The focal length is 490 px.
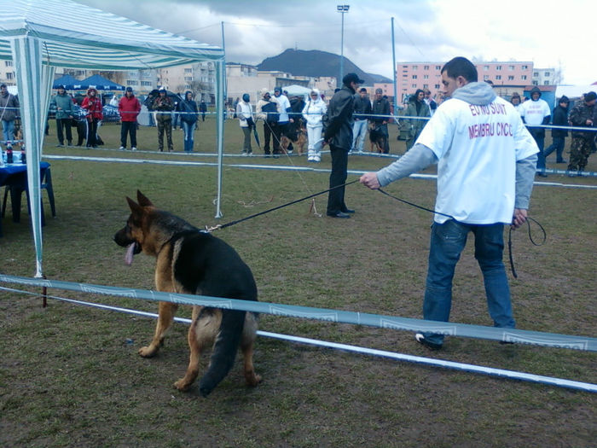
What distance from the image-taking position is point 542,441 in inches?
110

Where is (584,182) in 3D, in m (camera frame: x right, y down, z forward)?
(7.10, -1.04, 12.25)

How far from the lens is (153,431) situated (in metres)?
2.84

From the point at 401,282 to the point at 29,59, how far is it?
438 centimetres

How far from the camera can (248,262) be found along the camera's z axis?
5.86 metres

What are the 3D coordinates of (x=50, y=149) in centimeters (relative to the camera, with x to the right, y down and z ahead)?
(-852, -255, 1698)

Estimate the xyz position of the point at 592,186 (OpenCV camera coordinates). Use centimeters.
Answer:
(680, -87, 1142)

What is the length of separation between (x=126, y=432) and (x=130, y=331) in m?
1.36

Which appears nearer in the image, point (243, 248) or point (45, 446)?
point (45, 446)

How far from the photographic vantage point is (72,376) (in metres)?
3.38

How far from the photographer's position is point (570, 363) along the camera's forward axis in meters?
3.66

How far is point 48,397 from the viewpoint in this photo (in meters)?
3.14

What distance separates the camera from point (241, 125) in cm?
1628

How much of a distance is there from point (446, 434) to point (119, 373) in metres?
2.20

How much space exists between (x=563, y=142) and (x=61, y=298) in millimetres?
14968

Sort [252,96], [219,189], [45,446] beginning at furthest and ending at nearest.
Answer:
[252,96], [219,189], [45,446]

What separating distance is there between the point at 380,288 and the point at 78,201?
6.37 metres

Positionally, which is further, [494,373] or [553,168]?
[553,168]

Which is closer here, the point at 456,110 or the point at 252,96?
the point at 456,110

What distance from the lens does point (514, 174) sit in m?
3.59

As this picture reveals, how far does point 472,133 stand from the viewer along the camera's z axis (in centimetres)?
341

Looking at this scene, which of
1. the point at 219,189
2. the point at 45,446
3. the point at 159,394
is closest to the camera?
the point at 45,446

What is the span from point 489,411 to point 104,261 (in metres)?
4.50
